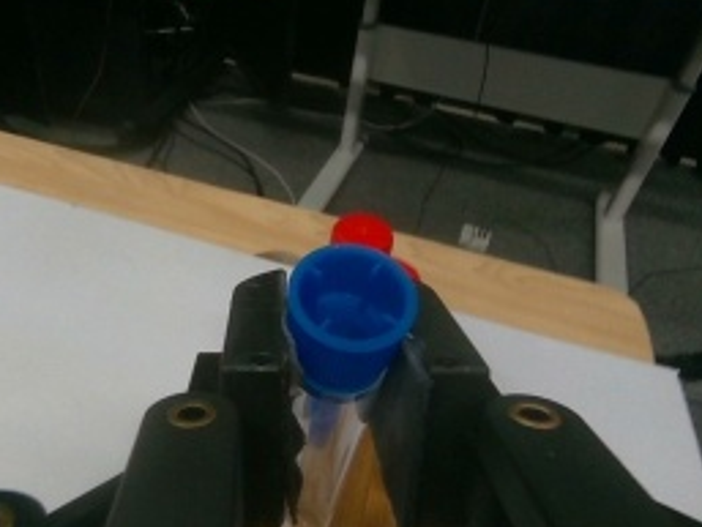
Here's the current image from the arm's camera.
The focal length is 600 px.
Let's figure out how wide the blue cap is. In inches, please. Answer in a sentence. Width-wise, the blue cap comes in at 0.7 inches.
